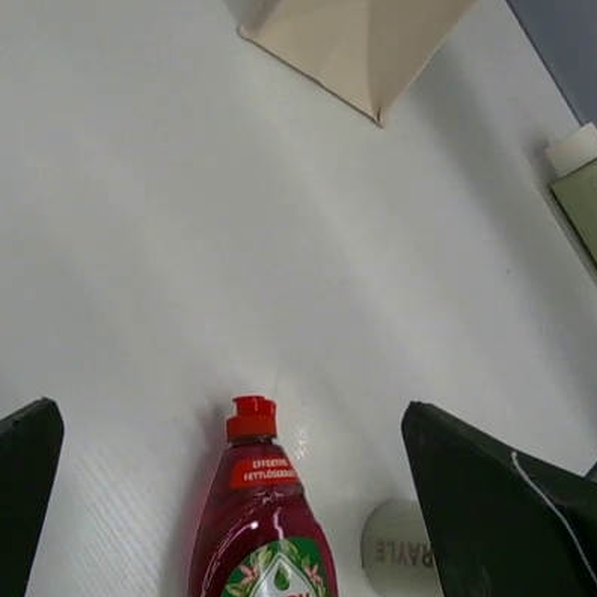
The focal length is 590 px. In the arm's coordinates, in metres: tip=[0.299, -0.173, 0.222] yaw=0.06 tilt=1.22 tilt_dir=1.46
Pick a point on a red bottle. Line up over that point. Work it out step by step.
Red bottle: pixel (263, 593)
Going straight down, the gripper lands at: (80, 480)
Error right in the picture ≈ 0.094 m
Error up in the picture ≈ -0.059 m
Picture right, in the arm's axes = (cos(yaw), sin(yaw)) = (cos(0.06), sin(0.06)) = (0.998, 0.060)
Picture up, in the arm's axes = (-sin(yaw), cos(yaw)) = (-0.060, 0.998)
Move = error right * picture right + error up * picture up = 0.094 * (0.998, 0.060) + (-0.059) * (-0.060, 0.998) = (0.097, -0.053) m
New position = tip + move = (0.299, -0.173) + (0.097, -0.053) = (0.396, -0.226) m
Length of the move = sqrt(0.097^2 + (-0.053)^2) = 0.111 m
Lined up before moving (within 0.02 m)? 0.111 >= 0.02, so no
